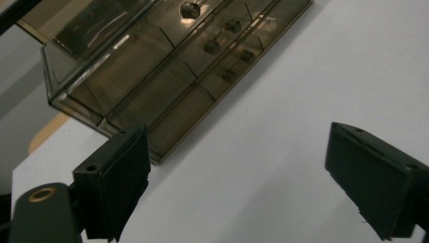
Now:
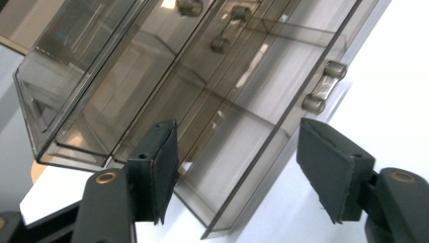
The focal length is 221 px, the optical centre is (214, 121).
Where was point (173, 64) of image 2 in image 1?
[169, 55]
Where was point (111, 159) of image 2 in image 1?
[105, 121]
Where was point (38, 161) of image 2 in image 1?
[50, 103]
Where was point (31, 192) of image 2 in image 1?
[29, 161]
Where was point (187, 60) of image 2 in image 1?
[183, 54]
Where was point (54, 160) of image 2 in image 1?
[63, 107]
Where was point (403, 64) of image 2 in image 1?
[357, 83]
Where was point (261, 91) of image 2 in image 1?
[244, 94]
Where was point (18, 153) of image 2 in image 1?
[20, 137]
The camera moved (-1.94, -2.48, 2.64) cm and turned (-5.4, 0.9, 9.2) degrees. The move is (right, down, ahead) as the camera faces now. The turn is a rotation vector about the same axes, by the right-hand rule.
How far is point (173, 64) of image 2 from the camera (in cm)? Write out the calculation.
In image 1: (169, 55)
Lens distortion: small
Corrected for the turn = (169, 55) rotated by (5.4, -0.9, -9.2) degrees = (152, 40)
Parallax in y = 40 - 64 = -24 px
Pixels from centre = 40 - 121 = -81 px
Depth = (focal length * move down - pixels from centre * move ahead) / parallax = (221 * (-2.48) - (-81) * 2.64) / (-24) = (-548.08 - (-213.84)) / (-24) = -334.24 / (-24) = 13.9 cm
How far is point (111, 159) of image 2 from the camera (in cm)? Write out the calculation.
In image 1: (105, 121)
Lens distortion: small
Corrected for the turn = (105, 121) rotated by (5.4, -0.9, -9.2) degrees = (100, 118)
Parallax in y = 118 - 159 = -41 px
Pixels from centre = 118 - 121 = -3 px
Depth = (focal length * move down - pixels from centre * move ahead) / parallax = (221 * (-2.48) - (-3) * 2.64) / (-41) = (-548.08 - (-7.92)) / (-41) = -540.16 / (-41) = 13.2 cm
